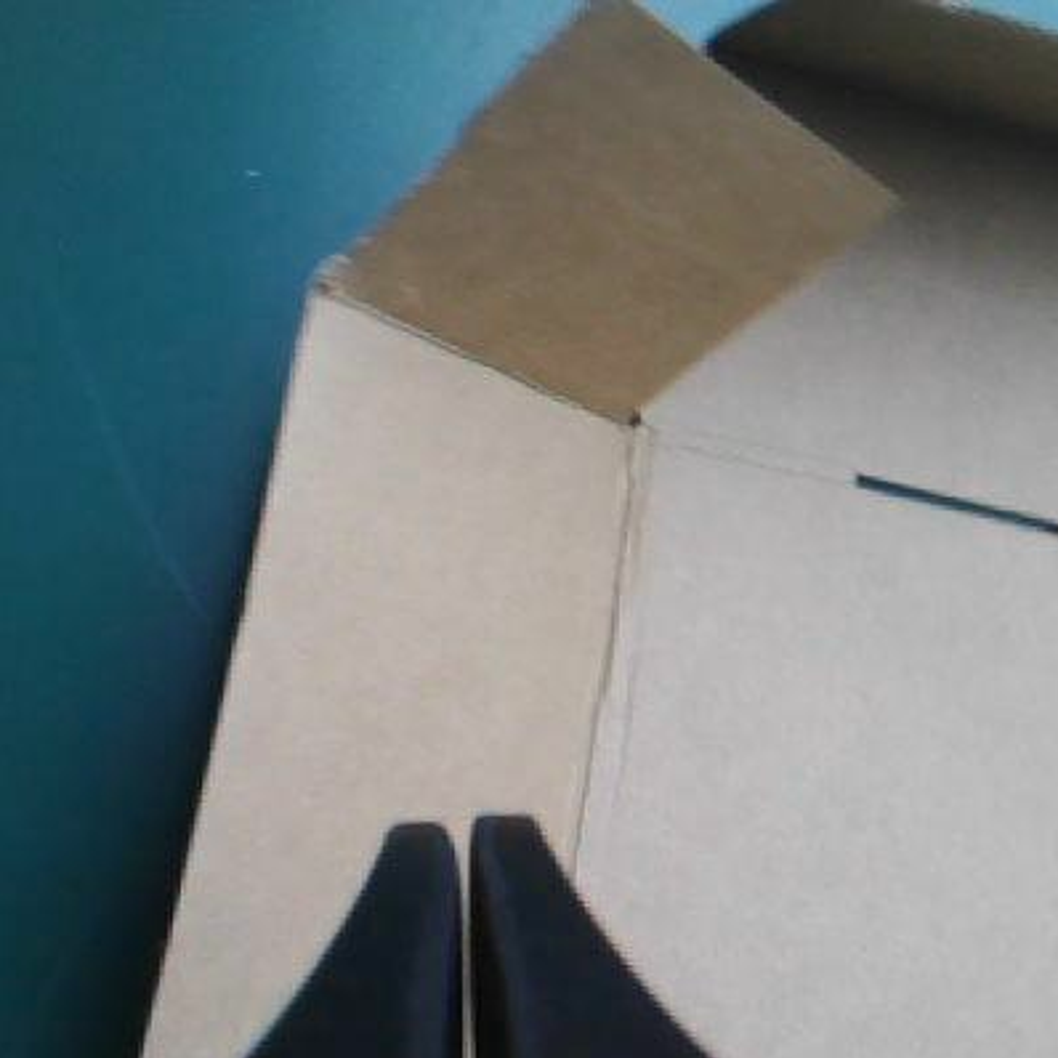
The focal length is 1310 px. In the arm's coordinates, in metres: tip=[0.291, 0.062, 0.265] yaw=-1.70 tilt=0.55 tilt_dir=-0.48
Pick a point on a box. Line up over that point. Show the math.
Box: at (889, 796)
Spot straight below the gripper: (303, 842)
Offset right in the picture: about 0.147 m
Offset up in the picture: about 0.005 m
Picture right, in the arm's axes = (cos(yaw), sin(yaw)) = (cos(-1.70), sin(-1.70)) = (-0.129, -0.992)
Picture up, in the arm's axes = (-sin(yaw), cos(yaw)) = (0.992, -0.129)
Move = offset right * picture right + offset up * picture up = 0.147 * (-0.129, -0.992) + 0.005 * (0.992, -0.129) = (-0.014, -0.146) m
New position = tip + move = (0.291, 0.062) + (-0.014, -0.146) = (0.277, -0.084) m
Length of the move = sqrt((-0.014)^2 + (-0.146)^2) = 0.147 m
Lined up before moving (within 0.02 m)? 0.147 >= 0.02, so no
